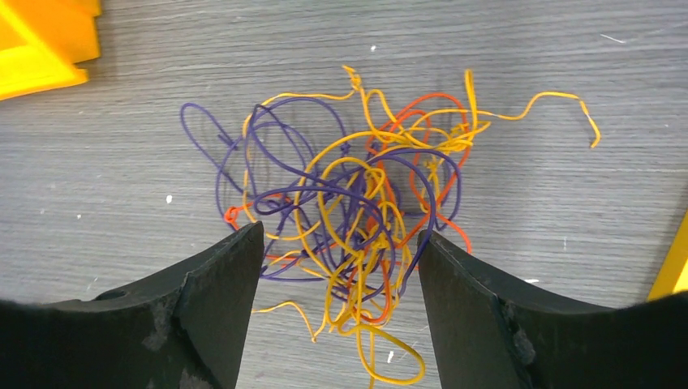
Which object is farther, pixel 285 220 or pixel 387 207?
pixel 285 220

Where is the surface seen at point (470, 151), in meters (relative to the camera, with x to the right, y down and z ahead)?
(0.074, -0.026, 0.208)

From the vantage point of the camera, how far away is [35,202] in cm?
27.4

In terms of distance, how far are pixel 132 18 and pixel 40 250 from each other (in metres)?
0.195

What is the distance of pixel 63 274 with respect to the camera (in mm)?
273

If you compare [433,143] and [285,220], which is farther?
[285,220]

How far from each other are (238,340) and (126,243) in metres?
0.193

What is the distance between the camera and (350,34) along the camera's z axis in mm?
217

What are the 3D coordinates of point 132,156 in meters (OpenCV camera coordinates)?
(-0.155, -0.029, 0.253)

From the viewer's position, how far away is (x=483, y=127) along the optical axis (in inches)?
7.99

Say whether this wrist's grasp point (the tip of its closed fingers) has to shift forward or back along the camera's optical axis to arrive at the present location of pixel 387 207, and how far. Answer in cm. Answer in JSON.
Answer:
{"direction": "forward", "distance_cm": 6.0}

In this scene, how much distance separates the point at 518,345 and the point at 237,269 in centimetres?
8.5

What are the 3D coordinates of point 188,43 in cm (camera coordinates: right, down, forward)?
(-10.8, -10.5, 23.9)

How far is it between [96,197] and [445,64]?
26.5 centimetres

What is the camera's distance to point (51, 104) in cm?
26.4

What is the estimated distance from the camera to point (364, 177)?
0.203 metres

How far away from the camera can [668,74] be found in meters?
0.185

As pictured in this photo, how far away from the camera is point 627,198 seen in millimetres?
193

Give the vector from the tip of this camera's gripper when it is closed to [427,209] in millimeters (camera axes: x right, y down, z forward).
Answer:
(52, -8, 63)

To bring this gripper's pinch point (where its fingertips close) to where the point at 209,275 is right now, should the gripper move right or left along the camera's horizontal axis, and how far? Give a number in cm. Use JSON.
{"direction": "left", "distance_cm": 3.3}

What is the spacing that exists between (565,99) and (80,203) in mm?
339

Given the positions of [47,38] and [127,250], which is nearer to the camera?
[47,38]

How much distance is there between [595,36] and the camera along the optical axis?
191mm

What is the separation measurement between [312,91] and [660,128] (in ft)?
0.646

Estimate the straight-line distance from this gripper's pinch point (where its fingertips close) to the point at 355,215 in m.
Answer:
0.058
